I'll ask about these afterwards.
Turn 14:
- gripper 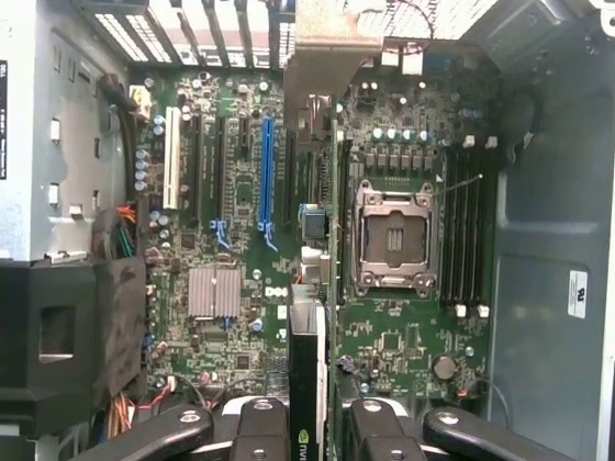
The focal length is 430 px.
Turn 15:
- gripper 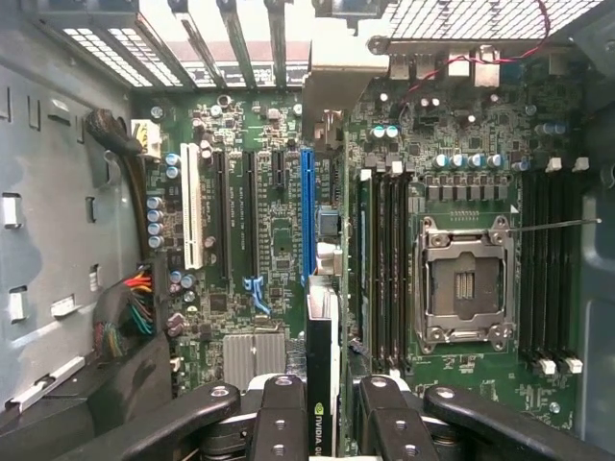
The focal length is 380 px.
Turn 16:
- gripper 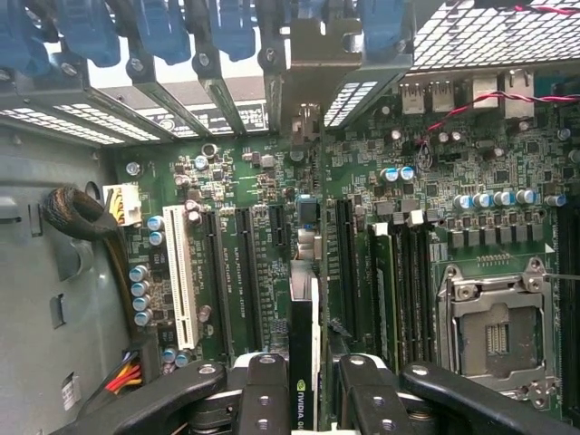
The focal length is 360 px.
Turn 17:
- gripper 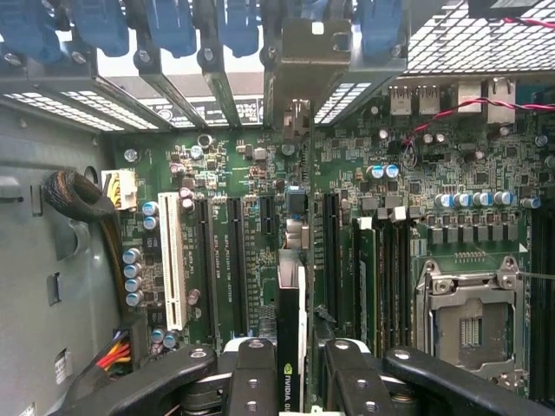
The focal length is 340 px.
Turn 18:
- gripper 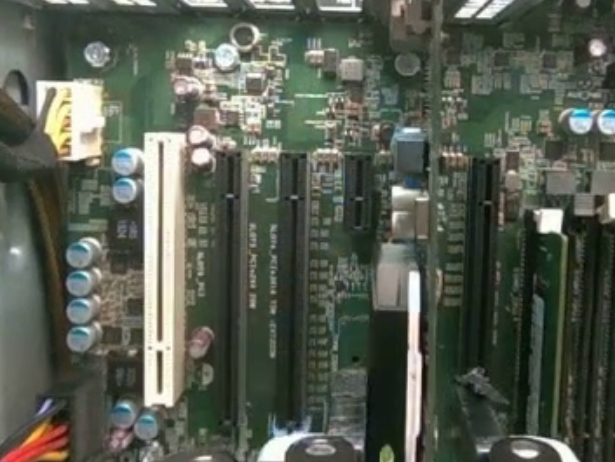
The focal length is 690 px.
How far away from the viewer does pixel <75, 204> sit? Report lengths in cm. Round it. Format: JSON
{"result_cm": 23}

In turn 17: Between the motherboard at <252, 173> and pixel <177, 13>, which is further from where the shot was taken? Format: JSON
{"result": "motherboard at <252, 173>"}

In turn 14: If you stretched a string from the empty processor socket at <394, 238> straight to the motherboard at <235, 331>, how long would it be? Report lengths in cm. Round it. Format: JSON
{"result_cm": 16}

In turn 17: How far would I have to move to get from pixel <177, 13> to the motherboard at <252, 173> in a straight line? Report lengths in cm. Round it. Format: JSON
{"result_cm": 13}

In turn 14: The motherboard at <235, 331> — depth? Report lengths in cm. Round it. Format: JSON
{"result_cm": 38}

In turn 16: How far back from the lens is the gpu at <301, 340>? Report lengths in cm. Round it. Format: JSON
{"result_cm": 12}

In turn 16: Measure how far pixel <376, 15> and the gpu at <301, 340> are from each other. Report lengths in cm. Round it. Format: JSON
{"result_cm": 10}

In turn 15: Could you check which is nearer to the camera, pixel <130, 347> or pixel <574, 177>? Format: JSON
{"result": "pixel <130, 347>"}

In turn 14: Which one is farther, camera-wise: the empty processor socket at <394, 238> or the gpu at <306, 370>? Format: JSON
{"result": "empty processor socket"}

